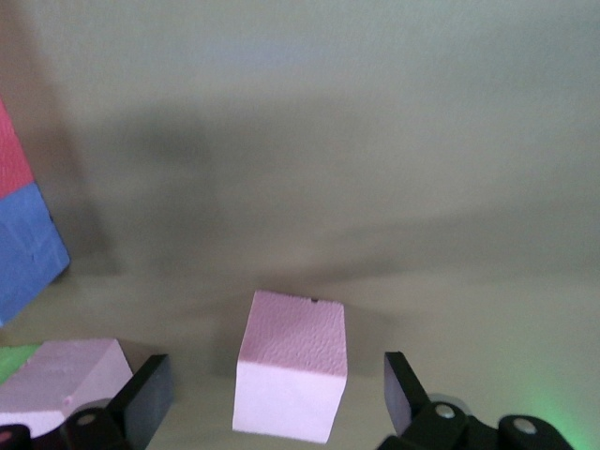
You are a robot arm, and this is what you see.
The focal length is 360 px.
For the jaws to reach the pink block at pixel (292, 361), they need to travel 6 millimetres to the right, 17 millimetres down and 31 millimetres forward.
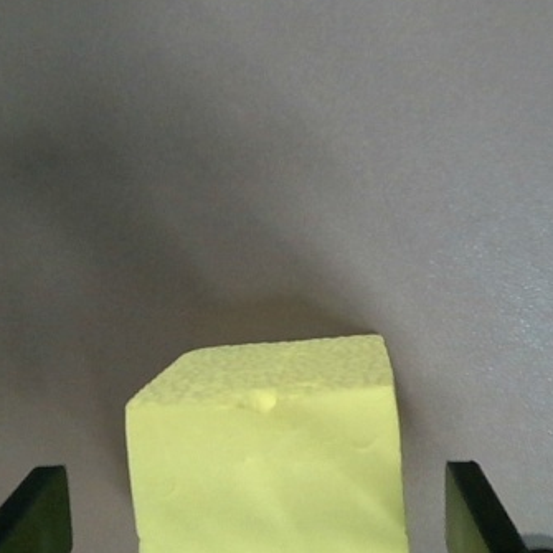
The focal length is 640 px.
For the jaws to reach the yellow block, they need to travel 3 millimetres to the right, 21 millimetres up and 29 millimetres back.
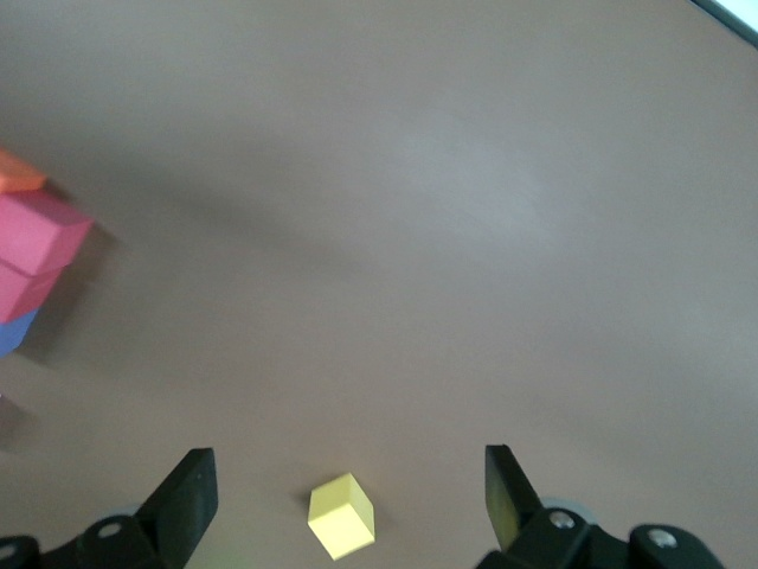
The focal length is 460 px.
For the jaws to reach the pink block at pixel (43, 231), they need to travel 314 millimetres to the left, 80 millimetres up and 289 millimetres forward.
